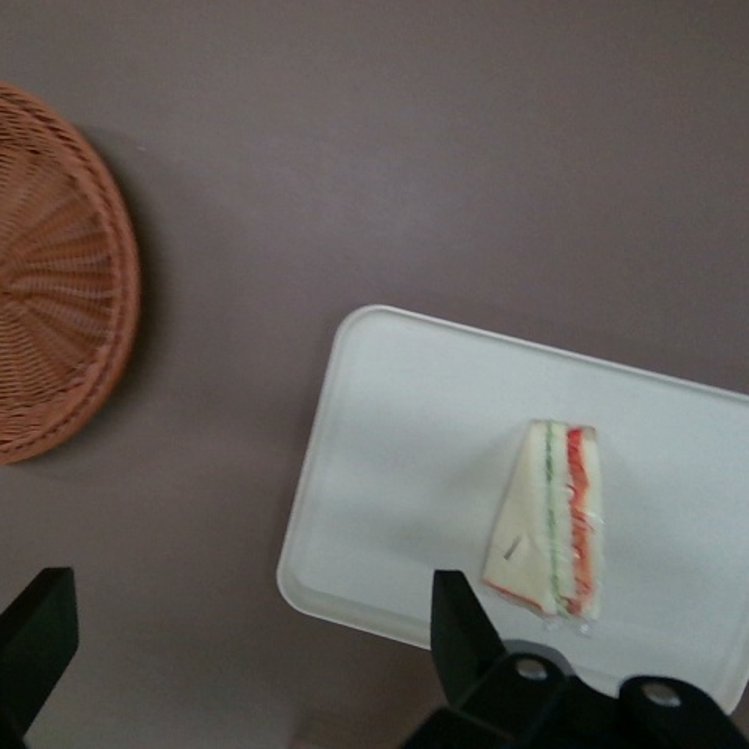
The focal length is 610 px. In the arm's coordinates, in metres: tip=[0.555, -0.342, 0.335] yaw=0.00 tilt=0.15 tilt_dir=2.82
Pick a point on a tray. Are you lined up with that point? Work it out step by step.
Tray: at (429, 401)
Spot straight below the gripper: (343, 398)
Offset right in the picture ≈ 0.068 m
Offset up in the picture ≈ -0.002 m
Picture right, in the arm's axes = (cos(yaw), sin(yaw)) = (cos(0.00), sin(0.00)) = (1.000, 0.000)
Picture up, in the arm's axes = (-sin(yaw), cos(yaw)) = (0.000, 1.000)
Move = offset right · picture right + offset up · picture up = 0.068 · (1.000, 0.000) + (-0.002) · (0.000, 1.000) = (0.068, -0.002) m
Goal = tip + move = (0.555, -0.342) + (0.068, -0.002) = (0.623, -0.344) m
Length of the move = √(0.068² + (-0.002)²) = 0.068 m
Lined up (within 0.02 m)? 0.068 ≥ 0.02, so no
